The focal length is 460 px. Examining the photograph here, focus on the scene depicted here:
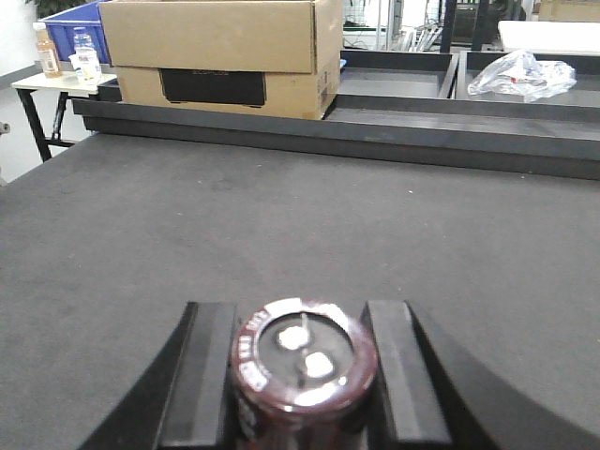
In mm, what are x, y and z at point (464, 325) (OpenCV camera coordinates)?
(204, 142, 572)

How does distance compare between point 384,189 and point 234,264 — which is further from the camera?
point 384,189

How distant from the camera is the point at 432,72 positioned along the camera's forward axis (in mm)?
1413

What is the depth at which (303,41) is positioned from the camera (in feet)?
2.945

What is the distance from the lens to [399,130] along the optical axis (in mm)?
892

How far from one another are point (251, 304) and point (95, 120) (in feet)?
2.465

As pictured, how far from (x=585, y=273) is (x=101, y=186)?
0.825 metres

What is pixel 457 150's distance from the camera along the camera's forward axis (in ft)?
2.927

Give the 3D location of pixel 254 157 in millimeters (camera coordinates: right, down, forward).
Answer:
(-92, -113, 980)

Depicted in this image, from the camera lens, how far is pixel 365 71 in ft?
4.823

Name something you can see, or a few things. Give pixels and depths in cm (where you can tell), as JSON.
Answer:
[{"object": "dark maroon cylinder", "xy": [305, 360], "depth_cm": 9.2}, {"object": "cardboard box", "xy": [220, 52], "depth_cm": 96.3}, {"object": "clear plastic bag", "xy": [520, 74]}]

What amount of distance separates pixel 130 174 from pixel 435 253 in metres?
0.605

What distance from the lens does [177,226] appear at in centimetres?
76.7

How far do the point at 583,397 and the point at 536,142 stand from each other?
0.513 metres

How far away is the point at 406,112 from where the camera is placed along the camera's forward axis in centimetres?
111.9

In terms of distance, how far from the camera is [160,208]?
817mm

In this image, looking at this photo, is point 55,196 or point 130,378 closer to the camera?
point 130,378

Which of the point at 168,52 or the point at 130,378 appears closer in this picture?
the point at 130,378
